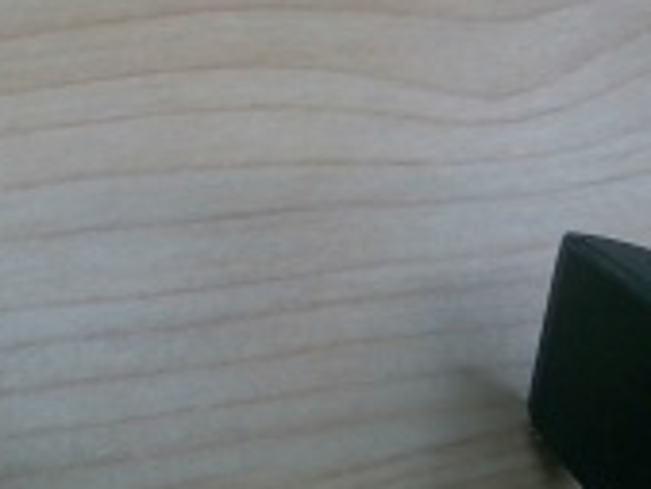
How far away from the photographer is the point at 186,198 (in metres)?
0.114

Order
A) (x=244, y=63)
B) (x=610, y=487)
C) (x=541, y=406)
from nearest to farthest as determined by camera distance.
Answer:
1. (x=610, y=487)
2. (x=541, y=406)
3. (x=244, y=63)

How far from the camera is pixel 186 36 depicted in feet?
0.416

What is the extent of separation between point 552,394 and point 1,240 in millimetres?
69

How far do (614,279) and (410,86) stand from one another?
54mm

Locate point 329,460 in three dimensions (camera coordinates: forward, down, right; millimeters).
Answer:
(101, 26, 0)

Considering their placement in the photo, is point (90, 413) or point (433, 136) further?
point (433, 136)

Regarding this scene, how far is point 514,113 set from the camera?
130 millimetres

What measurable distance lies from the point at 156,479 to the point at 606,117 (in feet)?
0.273

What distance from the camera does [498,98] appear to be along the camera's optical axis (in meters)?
0.131

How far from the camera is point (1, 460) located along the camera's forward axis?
93mm

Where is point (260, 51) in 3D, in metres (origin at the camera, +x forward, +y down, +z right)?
(0.128, -0.029, -0.010)

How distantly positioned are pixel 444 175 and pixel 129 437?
5.7cm

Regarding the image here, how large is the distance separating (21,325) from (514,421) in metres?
0.062

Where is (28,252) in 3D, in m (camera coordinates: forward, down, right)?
(0.106, 0.001, -0.039)

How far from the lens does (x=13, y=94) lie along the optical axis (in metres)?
0.117

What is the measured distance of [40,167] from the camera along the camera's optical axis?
11.2cm

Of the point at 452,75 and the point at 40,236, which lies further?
the point at 452,75

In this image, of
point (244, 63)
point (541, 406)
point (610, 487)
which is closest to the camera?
point (610, 487)

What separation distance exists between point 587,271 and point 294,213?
0.041m

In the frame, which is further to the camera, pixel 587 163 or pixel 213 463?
pixel 587 163

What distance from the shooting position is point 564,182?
0.412 feet

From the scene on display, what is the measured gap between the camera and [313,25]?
0.432 ft
